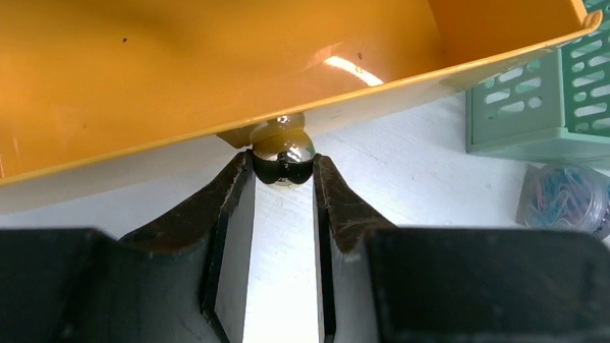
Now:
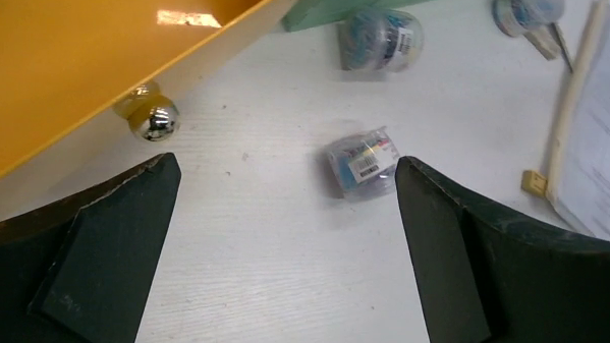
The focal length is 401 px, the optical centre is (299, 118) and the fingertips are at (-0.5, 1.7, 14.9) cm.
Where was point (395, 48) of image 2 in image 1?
[608, 234]
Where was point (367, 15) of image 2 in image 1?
[578, 175]
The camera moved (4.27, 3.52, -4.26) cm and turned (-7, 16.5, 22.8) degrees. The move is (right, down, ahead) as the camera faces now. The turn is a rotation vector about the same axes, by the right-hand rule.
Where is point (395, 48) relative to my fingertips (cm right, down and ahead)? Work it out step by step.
Same point in image 1: (608, 234)
Lens distortion: small
Corrected for the turn = (608, 234) rotated by (7, -16.5, -22.8) degrees = (462, 83)
Disparity in x = 462 − 395 = 67 px
Pixels from centre = 462 − 299 = 163 px
Depth = (focal length × move right − pixels from centre × move ahead) / disparity = (401 × 4.27 − 163 × (-4.26)) / 67 = (1712.27 − (-694.38)) / 67 = 2406.65 / 67 = 35.9 cm
Right of the camera = (x − centre x) × depth / focal length = (395 − 299) × 35.9 / 401 = 8.6 cm
Down from the camera = (y − centre y) × depth / focal length = (48 − 118) × 35.9 / 401 = -6.3 cm
Offset = (right, down, depth) − fingertips = (8.6, -6.3, 35.9) − (-0.5, 1.7, 14.9) = (9.1, -8.0, 21.0) cm
Between the fingers? no
